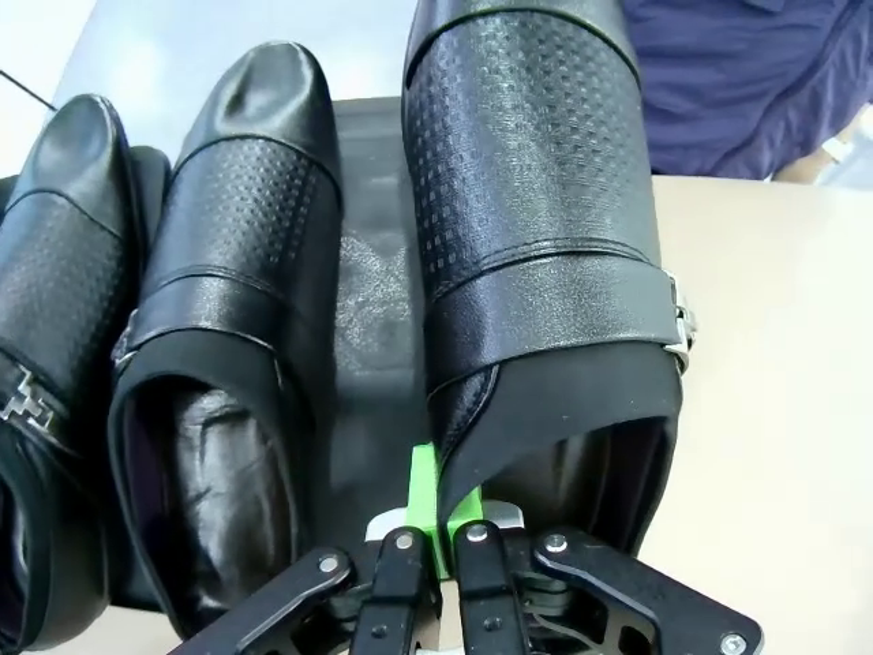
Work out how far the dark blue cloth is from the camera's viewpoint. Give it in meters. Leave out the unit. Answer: 0.316
